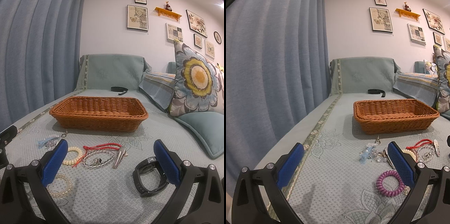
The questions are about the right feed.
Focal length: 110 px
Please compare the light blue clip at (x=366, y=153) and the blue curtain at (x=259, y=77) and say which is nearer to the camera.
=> the light blue clip
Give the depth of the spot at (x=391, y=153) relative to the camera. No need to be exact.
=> 9 centimeters
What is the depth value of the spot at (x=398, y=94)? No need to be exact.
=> 98 centimeters
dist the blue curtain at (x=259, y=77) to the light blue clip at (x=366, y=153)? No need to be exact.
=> 45 centimeters
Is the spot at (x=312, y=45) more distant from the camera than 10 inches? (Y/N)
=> Y
